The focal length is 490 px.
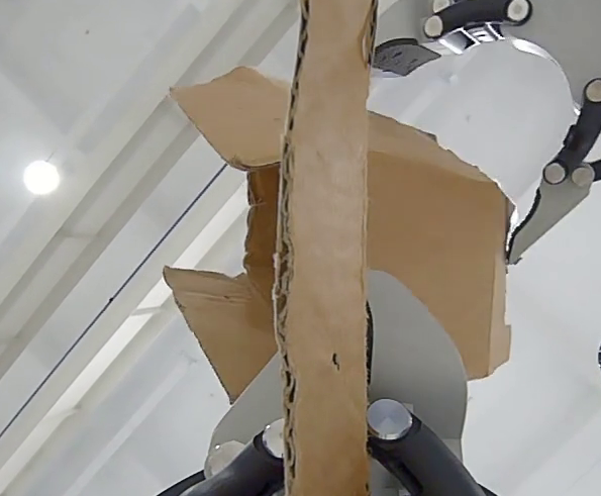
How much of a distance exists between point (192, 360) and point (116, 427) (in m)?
1.11

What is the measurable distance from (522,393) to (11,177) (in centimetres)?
444.4

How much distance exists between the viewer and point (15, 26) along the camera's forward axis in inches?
159.94

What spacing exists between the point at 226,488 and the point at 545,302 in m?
3.87

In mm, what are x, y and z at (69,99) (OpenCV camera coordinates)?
(-1809, -1124, 4016)

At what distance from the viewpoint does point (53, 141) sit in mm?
4079

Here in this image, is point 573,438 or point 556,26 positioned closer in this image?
point 556,26

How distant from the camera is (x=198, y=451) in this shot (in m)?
4.50

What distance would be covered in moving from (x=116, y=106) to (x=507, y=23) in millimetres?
4147

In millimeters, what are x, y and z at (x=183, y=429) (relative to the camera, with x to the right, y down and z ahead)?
(-1152, 1700, 4501)

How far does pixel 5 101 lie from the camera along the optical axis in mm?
4137

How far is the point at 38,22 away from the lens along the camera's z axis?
4022 mm

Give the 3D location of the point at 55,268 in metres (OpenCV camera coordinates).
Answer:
(-2.019, 0.181, 4.122)

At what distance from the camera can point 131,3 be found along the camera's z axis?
12.605 feet

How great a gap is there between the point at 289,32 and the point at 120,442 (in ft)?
12.87

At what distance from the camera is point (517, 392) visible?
360.4cm

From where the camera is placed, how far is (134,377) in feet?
15.00

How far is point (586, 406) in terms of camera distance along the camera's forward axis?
3.48m

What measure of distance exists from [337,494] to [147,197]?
426.4cm
